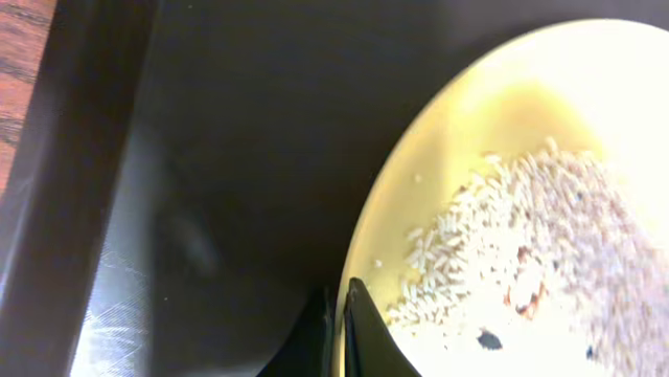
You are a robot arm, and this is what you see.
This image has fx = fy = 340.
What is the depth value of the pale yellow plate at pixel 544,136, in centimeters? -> about 12 centimeters
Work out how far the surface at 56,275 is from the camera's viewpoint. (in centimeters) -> about 8 centimeters
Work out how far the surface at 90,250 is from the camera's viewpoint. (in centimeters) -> about 8 centimeters
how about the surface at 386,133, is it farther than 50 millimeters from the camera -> yes
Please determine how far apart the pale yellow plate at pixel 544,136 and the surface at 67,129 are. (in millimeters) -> about 146 millimeters
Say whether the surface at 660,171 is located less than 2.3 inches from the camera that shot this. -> no
